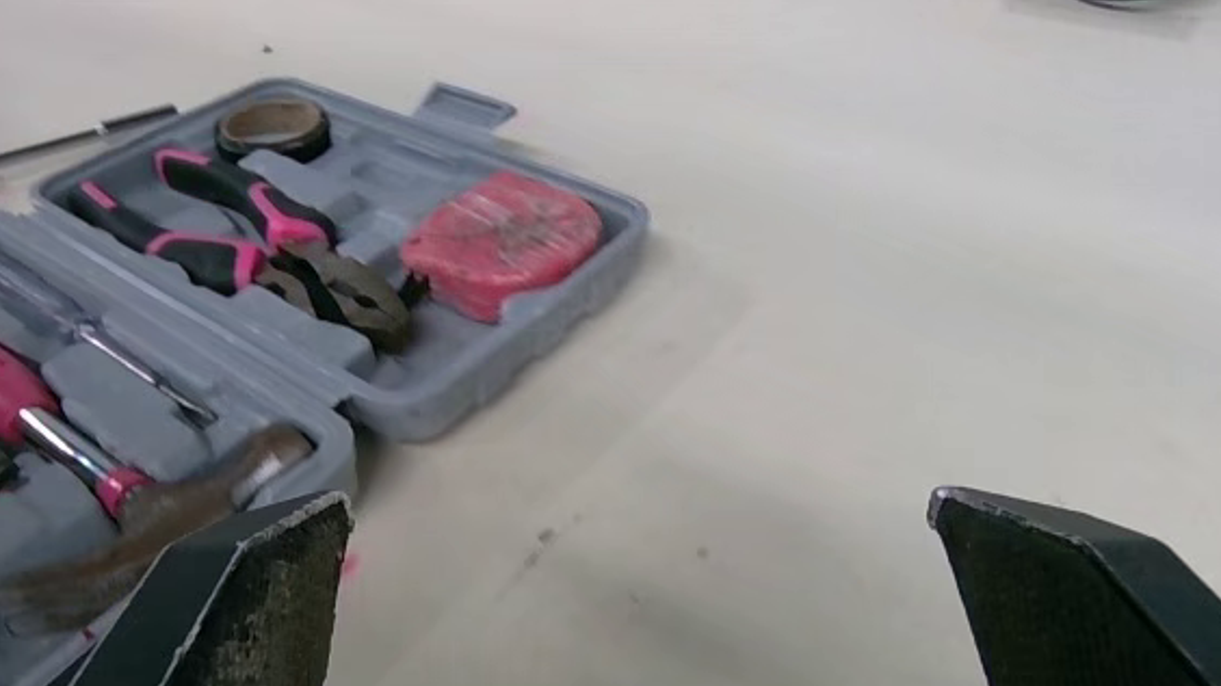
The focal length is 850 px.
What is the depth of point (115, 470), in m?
0.210
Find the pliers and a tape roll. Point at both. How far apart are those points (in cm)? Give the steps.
Pliers: pixel (334, 288), depth ~ 25.8 cm
Tape roll: pixel (286, 126), depth ~ 32.9 cm
Difference across the image ~ 8.7 cm
Depth difference = 32.9 - 25.8 = 7.1 cm
Straight-line distance = sqrt(difference across the image**2 + depth difference**2) = sqrt(8.7**2 + 7.1**2) = 11.2 cm
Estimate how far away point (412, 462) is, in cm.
22.6
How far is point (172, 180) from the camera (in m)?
0.309
